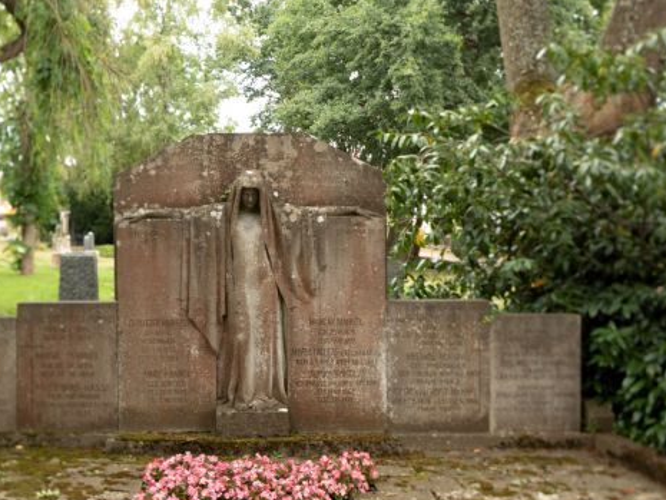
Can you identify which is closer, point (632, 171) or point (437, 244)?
point (632, 171)

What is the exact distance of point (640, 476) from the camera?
7096 mm

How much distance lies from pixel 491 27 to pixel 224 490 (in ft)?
52.4

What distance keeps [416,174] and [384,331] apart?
237 centimetres

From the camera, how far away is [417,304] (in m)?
8.02

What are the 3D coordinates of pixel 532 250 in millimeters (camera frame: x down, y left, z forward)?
(6, -1927, 8815)

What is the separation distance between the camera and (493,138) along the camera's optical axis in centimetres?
1131

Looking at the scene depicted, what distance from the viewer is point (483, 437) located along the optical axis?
794cm

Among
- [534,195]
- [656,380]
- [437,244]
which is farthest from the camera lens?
[437,244]

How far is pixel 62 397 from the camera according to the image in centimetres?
767

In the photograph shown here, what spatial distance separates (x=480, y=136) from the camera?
30.6 feet

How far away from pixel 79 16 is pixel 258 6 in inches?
706

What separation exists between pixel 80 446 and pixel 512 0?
25.7ft

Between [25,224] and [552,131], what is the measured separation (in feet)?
56.8

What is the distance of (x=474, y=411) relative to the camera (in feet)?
26.3

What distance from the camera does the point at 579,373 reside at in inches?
318

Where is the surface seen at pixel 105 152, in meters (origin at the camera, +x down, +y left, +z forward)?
(-1.37, 3.20, 12.19)

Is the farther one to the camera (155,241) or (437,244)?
(437,244)

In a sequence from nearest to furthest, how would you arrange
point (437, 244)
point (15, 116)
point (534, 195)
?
1. point (534, 195)
2. point (437, 244)
3. point (15, 116)

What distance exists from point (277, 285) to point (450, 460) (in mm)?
2106

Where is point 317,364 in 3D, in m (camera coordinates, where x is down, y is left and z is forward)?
(1.03, 0.14, 7.90)

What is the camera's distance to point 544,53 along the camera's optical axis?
9.26m

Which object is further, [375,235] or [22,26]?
[22,26]
